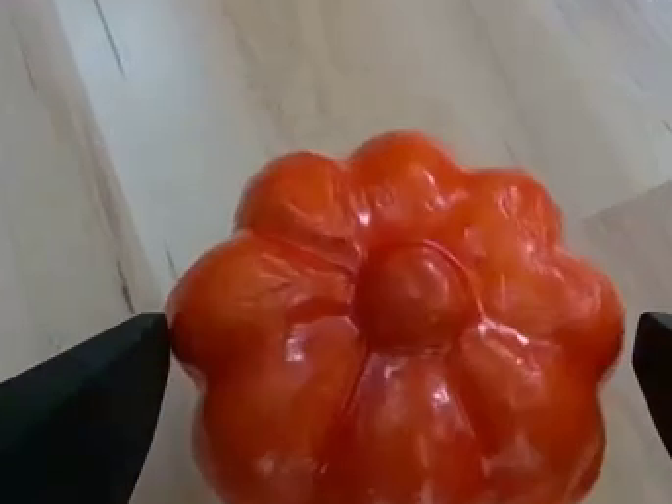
The real-world distance between the orange-red pumpkin located at (398, 346) and the spot at pixel (279, 6) is approximately one hundred twenty-three millimetres.
The camera's distance to the spot at pixel (475, 210) comes out to one hundred eight millimetres.
Looking through the camera, the orange-red pumpkin located at (398, 346) is about ninety-nine millimetres away.
When the spot at pixel (202, 344) and the spot at pixel (65, 222) are compared by distance to the camera, the closer is the spot at pixel (202, 344).
The spot at pixel (426, 46) appears at a camera distance of one hundred seventy-nine millimetres.
